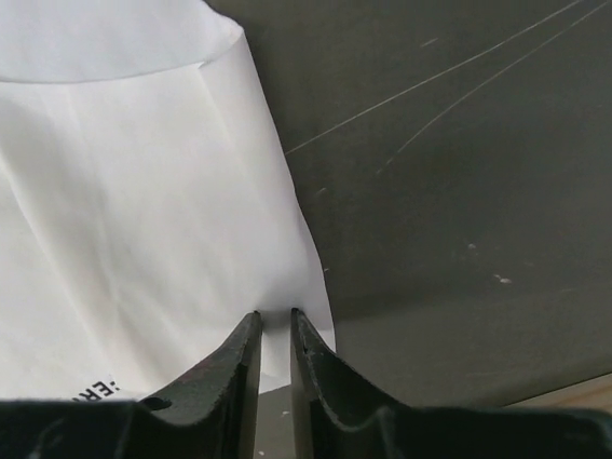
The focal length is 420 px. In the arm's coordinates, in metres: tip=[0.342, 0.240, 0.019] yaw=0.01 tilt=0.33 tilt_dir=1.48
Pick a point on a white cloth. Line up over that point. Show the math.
White cloth: at (121, 216)
Where the gripper would land: (275, 316)
Gap right in the picture ≈ -0.048 m
Gap up in the picture ≈ 0.039 m
Picture right, in the arm's axes = (cos(yaw), sin(yaw)) = (cos(0.01), sin(0.01)) = (1.000, 0.010)
Picture up, in the arm's axes = (-sin(yaw), cos(yaw)) = (-0.010, 1.000)
Move = gap right × picture right + gap up × picture up = -0.048 × (1.000, 0.010) + 0.039 × (-0.010, 1.000) = (-0.048, 0.039) m
New position = tip + move = (0.342, 0.240) + (-0.048, 0.039) = (0.294, 0.279) m
Length of the move = √((-0.048)² + 0.039²) = 0.062 m
Lined up already (within 0.02 m)? 0.062 ≥ 0.02, so no
